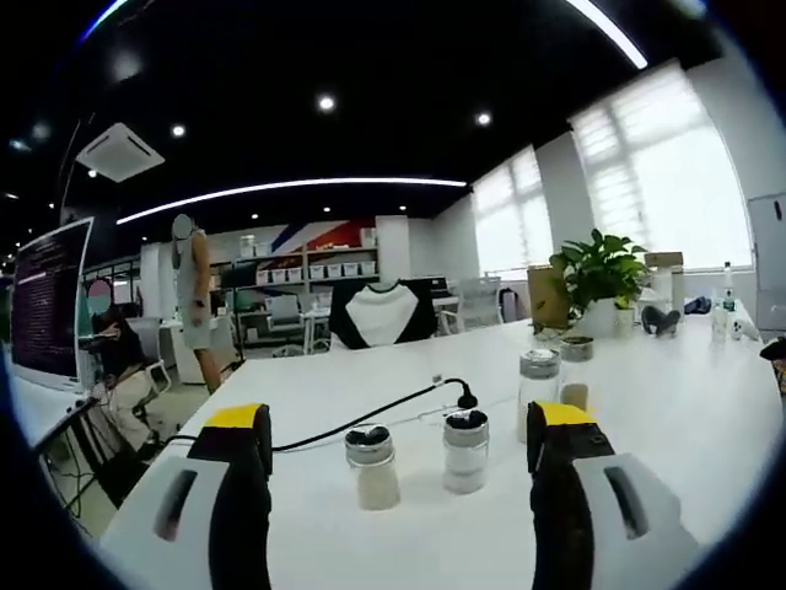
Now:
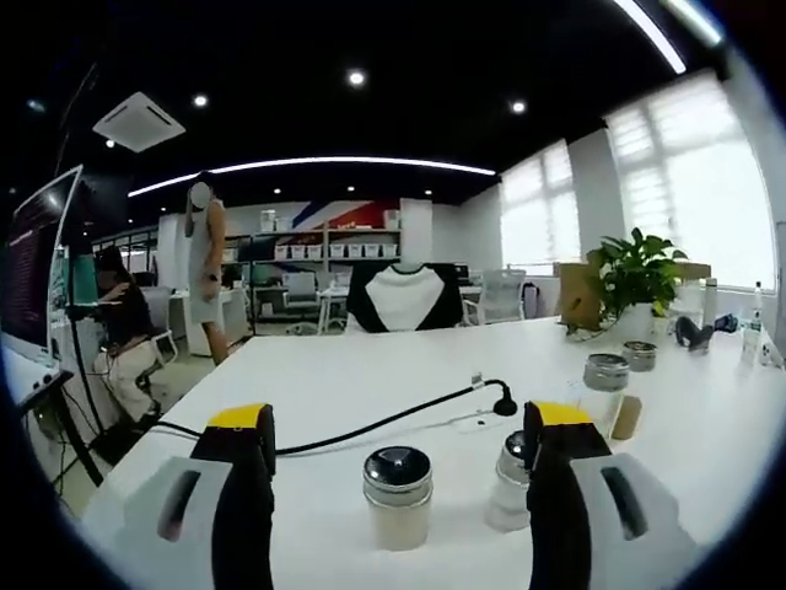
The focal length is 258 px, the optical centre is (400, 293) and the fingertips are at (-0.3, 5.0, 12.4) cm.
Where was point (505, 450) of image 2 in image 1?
[446, 425]
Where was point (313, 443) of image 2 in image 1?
[304, 439]
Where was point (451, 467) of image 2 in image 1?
[421, 452]
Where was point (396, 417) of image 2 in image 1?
[371, 414]
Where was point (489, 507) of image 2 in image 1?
[446, 474]
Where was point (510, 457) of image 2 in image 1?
[451, 430]
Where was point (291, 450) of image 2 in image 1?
[286, 447]
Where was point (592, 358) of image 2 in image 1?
[529, 353]
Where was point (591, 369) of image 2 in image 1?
[525, 362]
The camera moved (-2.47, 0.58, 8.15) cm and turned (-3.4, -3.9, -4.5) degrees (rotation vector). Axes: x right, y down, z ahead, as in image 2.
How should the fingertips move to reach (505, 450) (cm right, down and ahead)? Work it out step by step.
Match in image 1: (446, 425)
Lens distortion: too large to triangulate
Depth: about 14.6 cm
Right of the camera: about 7.4 cm
Down from the camera: about 11.1 cm
From the fingertips = (right, down, depth) - fingertips = (7.4, 11.1, 14.6) - (-0.3, 5.0, 12.4) = (7.7, 6.1, 2.2) cm
Between the fingers? no
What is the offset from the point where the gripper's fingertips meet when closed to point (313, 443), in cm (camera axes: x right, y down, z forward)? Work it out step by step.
Match in image 1: (304, 439)
Lens distortion: large, but it has little effect on this depth
With the camera's turn undone = (304, 439) rotated by (3.4, 3.9, 4.5) degrees = (316, 410)
Disparity in y = 410 - 443 = -33 px
Pixels from centre = 410 - 293 = 117 px
Depth = (focal length * move down - pixels from centre * move ahead) / disparity = (258 * 0.58 - 117 * 8.15) / (-33) = (149.64 - 953.55) / (-33) = -803.91 / (-33) = 24.4 cm
Right of the camera: about -9.8 cm
Down from the camera: about 16.9 cm
From the fingertips = (right, down, depth) - fingertips = (-9.8, 16.9, 24.4) - (-0.3, 5.0, 12.4) = (-9.5, 11.9, 12.0) cm
Between the fingers? no
